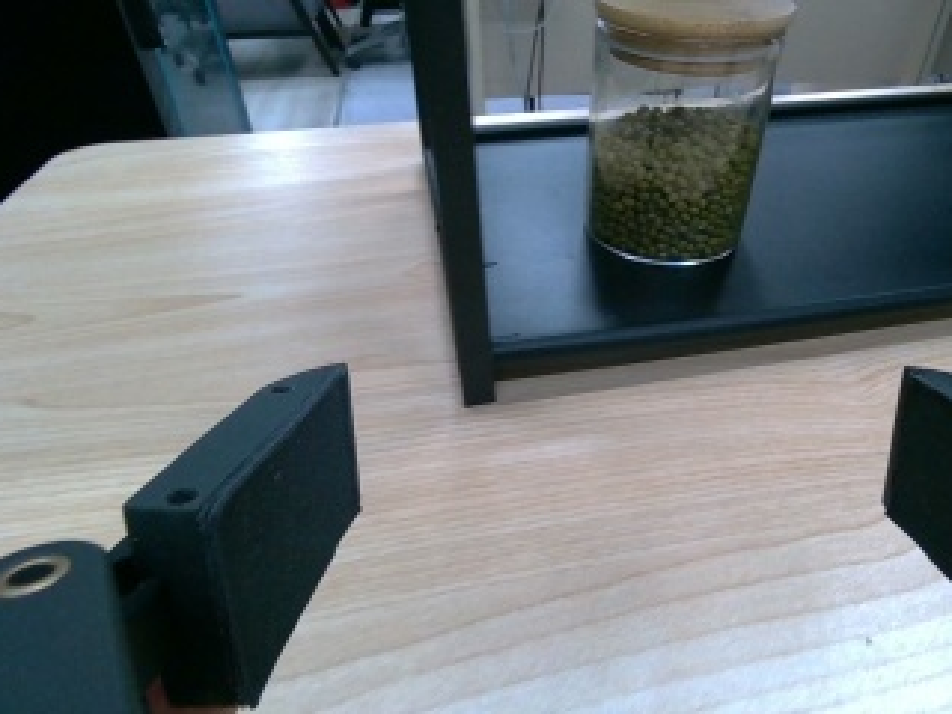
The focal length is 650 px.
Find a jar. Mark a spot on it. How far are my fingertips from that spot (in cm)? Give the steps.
Where the fingertips would meet: pixel (617, 400), depth ≈ 11.4 cm
Jar: pixel (685, 52), depth ≈ 19.9 cm
Ahead = object depth − fingertip depth = 19.9 − 11.4 = 8.5 cm
Right of the fingertips ≈ 2.9 cm
Down from the fingertips ≈ -10.2 cm
Straight-line distance = √(ahead² + right² + down²) = √(8.5² + 2.9² + (-10.2)²) = 13.6 cm
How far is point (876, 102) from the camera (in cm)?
39.0
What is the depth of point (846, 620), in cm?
14.3
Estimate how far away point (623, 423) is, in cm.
19.2
